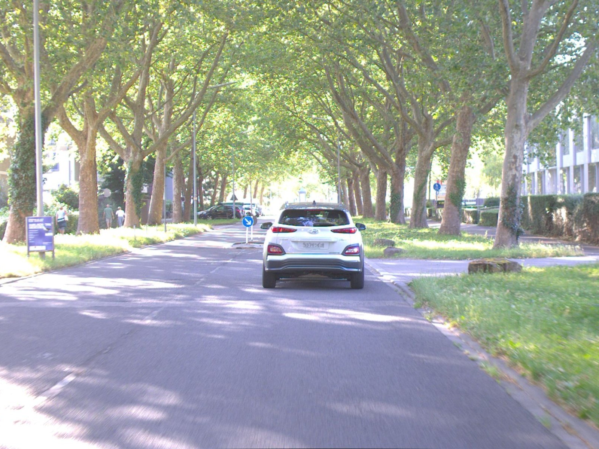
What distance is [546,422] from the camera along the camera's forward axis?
9.16m

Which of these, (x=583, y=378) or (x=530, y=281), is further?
(x=530, y=281)

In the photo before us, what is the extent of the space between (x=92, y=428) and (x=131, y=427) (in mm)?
260

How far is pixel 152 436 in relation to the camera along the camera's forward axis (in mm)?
8498

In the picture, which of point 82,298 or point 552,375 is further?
point 82,298

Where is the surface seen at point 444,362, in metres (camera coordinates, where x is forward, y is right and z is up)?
(12.49, 1.42, -1.34)

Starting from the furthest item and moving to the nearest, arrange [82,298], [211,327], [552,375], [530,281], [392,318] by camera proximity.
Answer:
[530,281] → [82,298] → [392,318] → [211,327] → [552,375]

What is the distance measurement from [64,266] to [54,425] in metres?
22.5

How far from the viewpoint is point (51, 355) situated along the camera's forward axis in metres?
13.0

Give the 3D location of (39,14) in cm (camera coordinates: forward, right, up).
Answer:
(3731, -755, 605)

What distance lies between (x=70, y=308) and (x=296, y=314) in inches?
138

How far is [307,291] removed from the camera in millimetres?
22342

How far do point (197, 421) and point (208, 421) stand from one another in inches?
3.4

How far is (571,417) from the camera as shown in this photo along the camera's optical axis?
30.3 ft

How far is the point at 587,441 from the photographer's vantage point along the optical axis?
8.48 metres

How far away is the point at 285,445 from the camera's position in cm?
819

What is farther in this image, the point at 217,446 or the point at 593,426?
the point at 593,426

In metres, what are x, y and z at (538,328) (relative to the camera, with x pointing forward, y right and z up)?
(13.88, 2.60, -1.12)

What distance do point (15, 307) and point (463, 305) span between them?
21.9 ft

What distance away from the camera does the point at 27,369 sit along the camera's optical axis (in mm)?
11895

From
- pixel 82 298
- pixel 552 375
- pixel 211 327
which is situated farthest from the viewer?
pixel 82 298

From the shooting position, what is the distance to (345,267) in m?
21.7

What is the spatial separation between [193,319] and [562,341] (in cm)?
580
